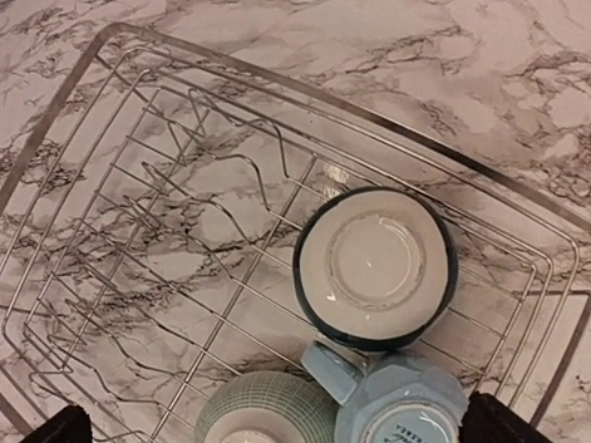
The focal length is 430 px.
[request] With sorted(objs, key=lambda o: -o.x), would the light blue mug appear after or before a detection at the image's centre column?
[reply] before
[request] If the arm jogs its gripper a bit to the right in the camera image, does that move it toward or away from the light blue mug?
[reply] toward
